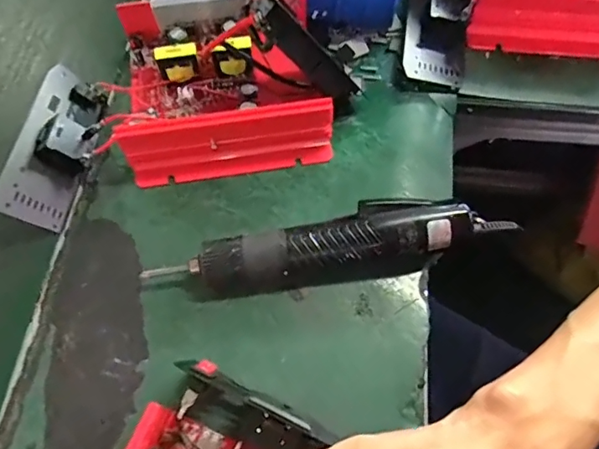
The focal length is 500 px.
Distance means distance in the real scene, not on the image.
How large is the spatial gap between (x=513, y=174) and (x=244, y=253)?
847mm

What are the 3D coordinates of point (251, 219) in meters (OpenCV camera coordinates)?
(-0.038, -0.004, 0.398)

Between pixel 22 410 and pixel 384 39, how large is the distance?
0.425 m

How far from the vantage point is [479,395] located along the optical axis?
0.869ft

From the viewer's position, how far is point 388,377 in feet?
1.145

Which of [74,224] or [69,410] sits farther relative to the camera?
[74,224]

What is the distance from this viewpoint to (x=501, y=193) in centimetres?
109.2

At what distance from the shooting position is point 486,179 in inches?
43.18

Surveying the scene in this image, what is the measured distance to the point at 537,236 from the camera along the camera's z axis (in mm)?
1101

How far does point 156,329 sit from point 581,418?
27.1cm

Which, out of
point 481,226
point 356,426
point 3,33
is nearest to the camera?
point 356,426

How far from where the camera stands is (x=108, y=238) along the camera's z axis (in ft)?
1.283

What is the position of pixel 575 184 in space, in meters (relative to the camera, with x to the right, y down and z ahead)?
(0.513, -0.074, 0.928)

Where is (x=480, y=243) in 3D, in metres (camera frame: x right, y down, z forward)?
(0.450, 0.047, 1.239)

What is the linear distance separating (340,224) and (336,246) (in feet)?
0.052

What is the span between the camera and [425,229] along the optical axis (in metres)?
0.352

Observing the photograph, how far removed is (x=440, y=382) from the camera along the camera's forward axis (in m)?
0.622

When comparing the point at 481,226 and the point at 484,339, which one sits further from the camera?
the point at 484,339

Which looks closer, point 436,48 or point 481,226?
point 481,226

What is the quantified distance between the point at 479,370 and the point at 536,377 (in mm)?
365

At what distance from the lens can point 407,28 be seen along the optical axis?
17.83 inches

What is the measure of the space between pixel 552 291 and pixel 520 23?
90.8 centimetres

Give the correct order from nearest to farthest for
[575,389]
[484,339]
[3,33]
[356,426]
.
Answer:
[575,389] → [356,426] → [3,33] → [484,339]
